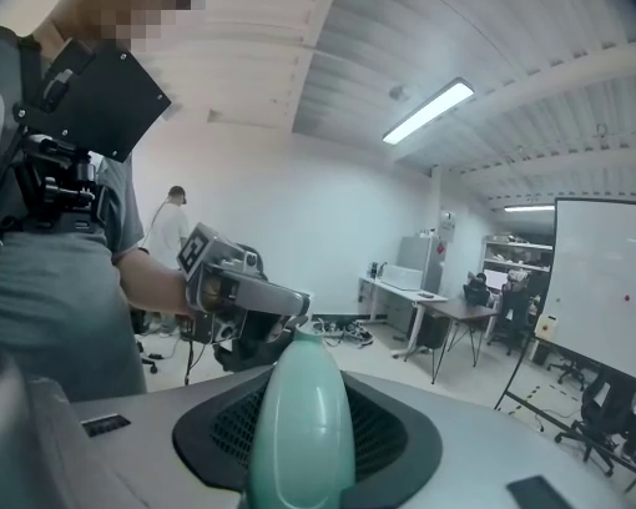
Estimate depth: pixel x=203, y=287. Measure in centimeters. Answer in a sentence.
Pixel x=203, y=287 is at a depth of 20 centimetres.

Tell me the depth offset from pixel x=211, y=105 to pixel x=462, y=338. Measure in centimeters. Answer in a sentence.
Seen from the camera, pixel x=462, y=338 lies further off than pixel x=211, y=105 by about 57 centimetres.

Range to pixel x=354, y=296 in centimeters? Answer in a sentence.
The camera sees pixel x=354, y=296 at a depth of 334 centimetres.

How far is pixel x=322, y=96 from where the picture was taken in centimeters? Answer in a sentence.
Pixel x=322, y=96 lies at roughly 218 centimetres from the camera.

